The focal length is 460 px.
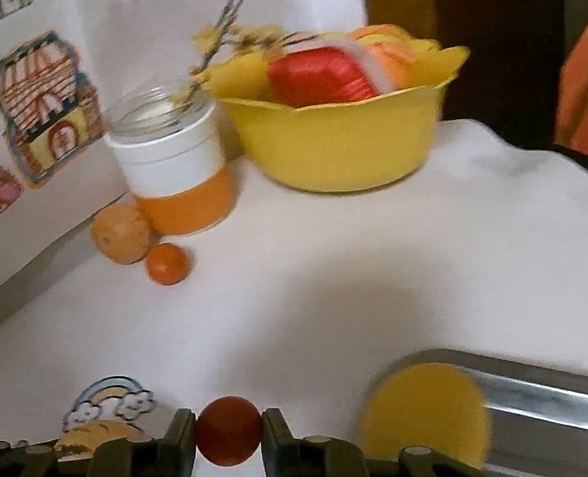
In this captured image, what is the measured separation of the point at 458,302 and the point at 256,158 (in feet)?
0.640

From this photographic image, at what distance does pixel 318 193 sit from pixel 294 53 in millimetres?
119

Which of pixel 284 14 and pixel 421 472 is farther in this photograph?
pixel 284 14

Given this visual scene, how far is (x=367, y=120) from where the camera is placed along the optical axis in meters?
0.300

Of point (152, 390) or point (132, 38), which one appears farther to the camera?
point (132, 38)

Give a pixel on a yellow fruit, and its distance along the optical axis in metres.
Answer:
(426, 418), 0.167 metres

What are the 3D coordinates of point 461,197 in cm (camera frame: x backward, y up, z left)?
(-35.9, 3.6, -13.7)

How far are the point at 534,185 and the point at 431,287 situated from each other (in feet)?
0.532

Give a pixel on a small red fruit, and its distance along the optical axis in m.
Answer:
[228, 430], 0.128 m

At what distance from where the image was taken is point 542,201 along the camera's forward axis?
0.345 m

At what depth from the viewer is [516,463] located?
0.182 meters

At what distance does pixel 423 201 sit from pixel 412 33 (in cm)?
19.5

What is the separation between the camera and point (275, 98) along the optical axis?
0.430 m

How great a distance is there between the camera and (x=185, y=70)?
38.3 centimetres

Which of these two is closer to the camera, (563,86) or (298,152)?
(298,152)

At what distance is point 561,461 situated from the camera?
6.96 inches

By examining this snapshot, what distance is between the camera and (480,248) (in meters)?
0.311

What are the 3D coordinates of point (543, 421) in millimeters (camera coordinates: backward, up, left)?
(-196, -85, -131)

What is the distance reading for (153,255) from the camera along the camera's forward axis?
0.312 meters
